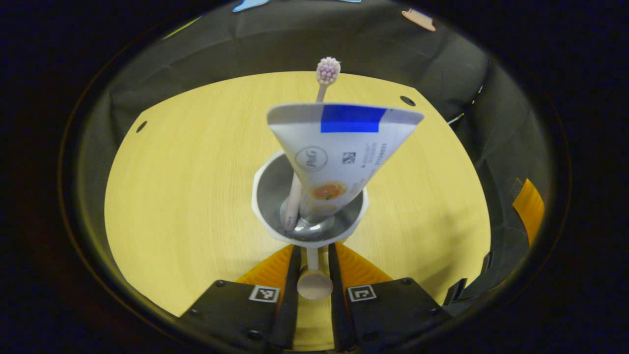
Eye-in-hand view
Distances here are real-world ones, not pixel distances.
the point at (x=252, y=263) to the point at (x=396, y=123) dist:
230 millimeters
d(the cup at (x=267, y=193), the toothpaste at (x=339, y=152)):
90 millimeters
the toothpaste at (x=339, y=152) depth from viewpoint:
51 millimeters
